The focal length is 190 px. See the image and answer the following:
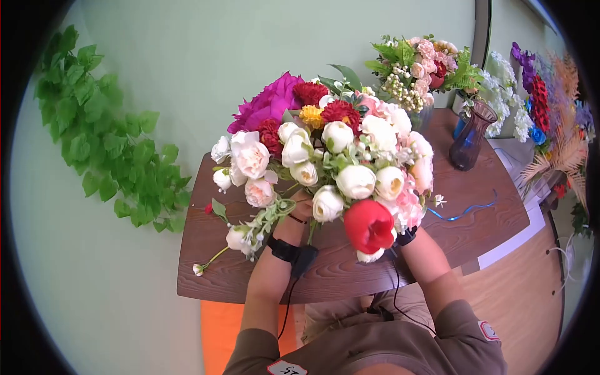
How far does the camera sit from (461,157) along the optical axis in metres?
0.449

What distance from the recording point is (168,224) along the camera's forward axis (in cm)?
63.5

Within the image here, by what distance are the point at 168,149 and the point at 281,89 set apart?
2.040 feet

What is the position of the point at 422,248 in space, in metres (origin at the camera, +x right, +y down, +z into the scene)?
(0.208, 0.111, 0.291)

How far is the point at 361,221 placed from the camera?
0.402 feet

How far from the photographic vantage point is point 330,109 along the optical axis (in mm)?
167

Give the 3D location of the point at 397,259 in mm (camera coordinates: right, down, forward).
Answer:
(182, 146, 338)

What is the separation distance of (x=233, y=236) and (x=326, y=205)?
0.347 ft

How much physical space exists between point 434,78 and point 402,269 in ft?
1.402

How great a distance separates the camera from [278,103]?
8.08 inches

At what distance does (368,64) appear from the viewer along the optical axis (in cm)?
33.2

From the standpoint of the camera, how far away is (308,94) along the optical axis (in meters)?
0.194

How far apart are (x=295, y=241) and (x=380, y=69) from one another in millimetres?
414

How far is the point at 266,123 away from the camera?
193mm

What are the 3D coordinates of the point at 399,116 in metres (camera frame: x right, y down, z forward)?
(0.094, -0.072, 0.171)

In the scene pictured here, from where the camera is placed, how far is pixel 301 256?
14.65 inches
